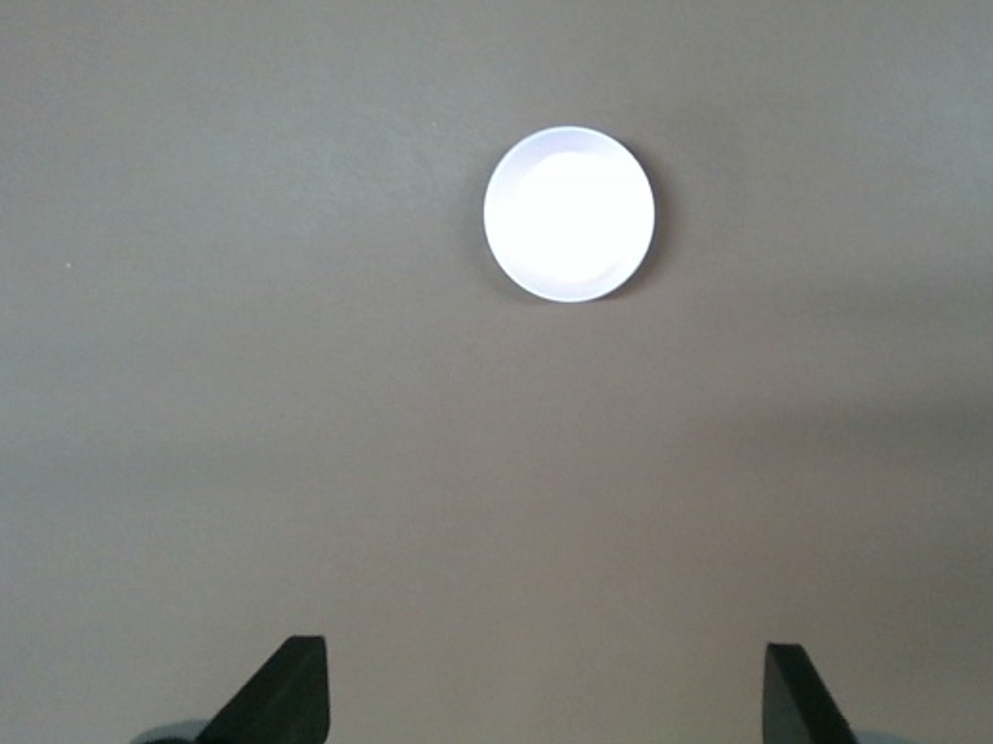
[request] What's the distance to the white bowl at [569, 196] from the camera position? [centimeters]
[reply] The depth is 54.7 cm.
[request] Camera frame question: should the TCP go up or down to point at the white bowl at [569, 196]?
[reply] Direction: up.
